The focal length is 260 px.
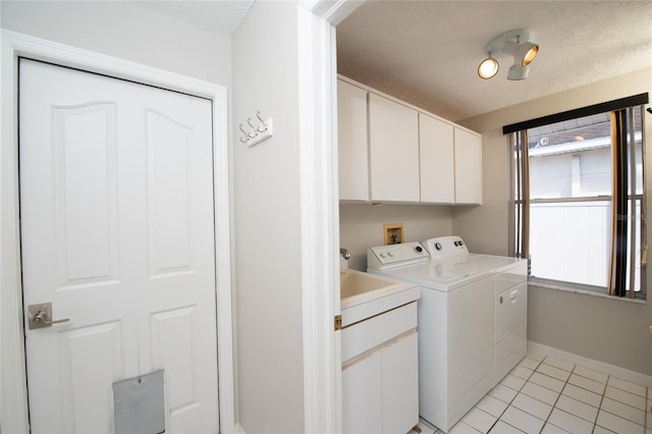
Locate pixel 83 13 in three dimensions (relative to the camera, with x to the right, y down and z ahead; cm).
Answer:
(-108, -90, 114)

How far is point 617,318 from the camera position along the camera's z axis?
2.08 meters

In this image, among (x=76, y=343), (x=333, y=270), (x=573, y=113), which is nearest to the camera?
(x=333, y=270)

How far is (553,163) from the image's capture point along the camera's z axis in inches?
93.4

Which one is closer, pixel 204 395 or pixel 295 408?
pixel 295 408

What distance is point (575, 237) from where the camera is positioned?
2.30m

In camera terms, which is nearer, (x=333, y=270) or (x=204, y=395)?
(x=333, y=270)

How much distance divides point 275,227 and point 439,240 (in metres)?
1.91

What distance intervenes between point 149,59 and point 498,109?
9.92 feet

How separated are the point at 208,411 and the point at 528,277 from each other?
292cm

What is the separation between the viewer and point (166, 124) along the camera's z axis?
4.46ft

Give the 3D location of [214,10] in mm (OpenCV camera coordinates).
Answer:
(-565, -1045, 1296)

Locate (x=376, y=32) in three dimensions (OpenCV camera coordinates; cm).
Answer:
(29, -107, 148)

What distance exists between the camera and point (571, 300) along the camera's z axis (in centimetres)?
230

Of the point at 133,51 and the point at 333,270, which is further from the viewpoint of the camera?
the point at 133,51

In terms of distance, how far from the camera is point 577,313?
2.26 meters

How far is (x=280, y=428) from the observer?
45.6 inches

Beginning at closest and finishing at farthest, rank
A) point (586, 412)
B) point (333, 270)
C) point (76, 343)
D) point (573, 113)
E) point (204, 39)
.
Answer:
point (333, 270)
point (76, 343)
point (204, 39)
point (586, 412)
point (573, 113)

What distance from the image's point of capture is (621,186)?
6.61 feet

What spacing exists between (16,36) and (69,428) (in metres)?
1.68

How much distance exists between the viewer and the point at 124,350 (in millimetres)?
1255

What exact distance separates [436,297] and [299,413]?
3.21ft

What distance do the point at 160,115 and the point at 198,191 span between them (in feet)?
1.40
